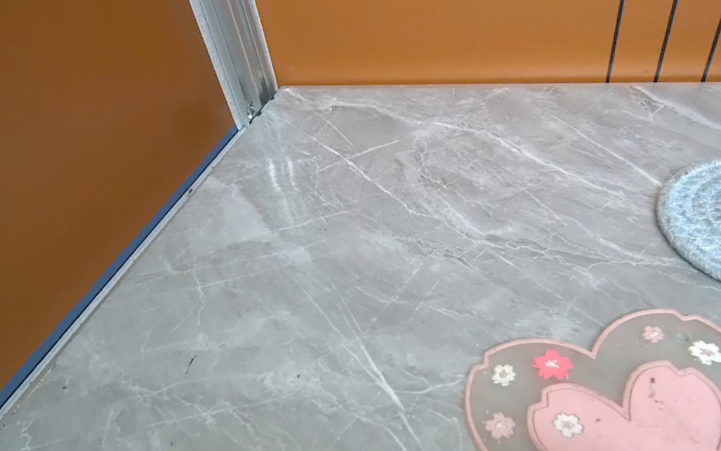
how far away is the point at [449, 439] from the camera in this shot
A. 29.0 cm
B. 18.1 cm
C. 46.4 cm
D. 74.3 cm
B.
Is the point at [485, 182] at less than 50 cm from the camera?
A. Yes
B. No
A.
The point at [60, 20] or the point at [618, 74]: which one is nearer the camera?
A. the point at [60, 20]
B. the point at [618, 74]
A.
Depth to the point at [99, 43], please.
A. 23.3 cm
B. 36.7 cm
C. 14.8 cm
B.
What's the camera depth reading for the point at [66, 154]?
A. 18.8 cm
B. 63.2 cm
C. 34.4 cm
C.
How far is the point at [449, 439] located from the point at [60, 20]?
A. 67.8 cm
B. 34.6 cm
B.
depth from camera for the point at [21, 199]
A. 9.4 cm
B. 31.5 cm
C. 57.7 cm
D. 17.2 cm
B.
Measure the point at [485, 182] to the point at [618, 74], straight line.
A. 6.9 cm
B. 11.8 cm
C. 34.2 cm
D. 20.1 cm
D.
